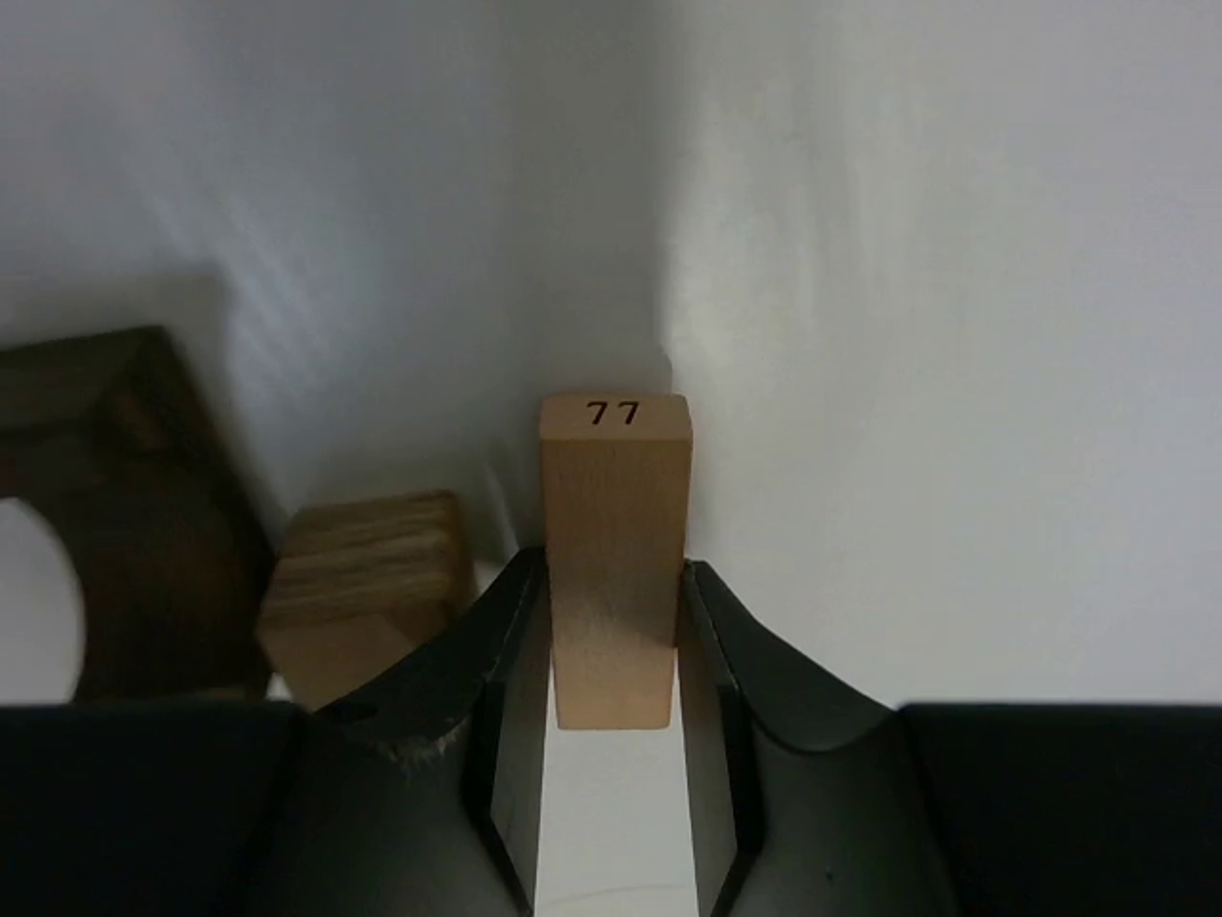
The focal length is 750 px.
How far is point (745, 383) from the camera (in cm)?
13.4
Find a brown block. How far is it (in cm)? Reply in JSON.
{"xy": [617, 449], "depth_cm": 11.6}
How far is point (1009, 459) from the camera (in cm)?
15.5
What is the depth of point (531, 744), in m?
0.106
